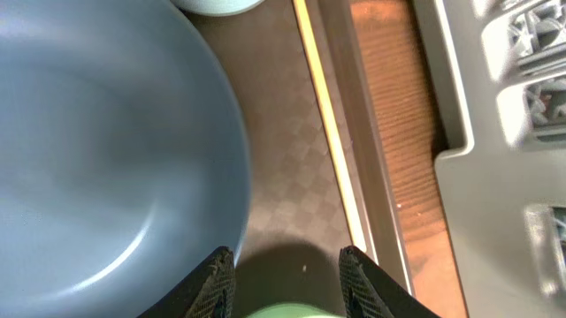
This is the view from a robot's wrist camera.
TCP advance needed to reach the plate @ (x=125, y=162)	0.069 m
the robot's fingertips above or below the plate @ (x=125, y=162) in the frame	below
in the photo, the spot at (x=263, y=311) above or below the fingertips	below
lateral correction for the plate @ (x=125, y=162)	0.087 m left
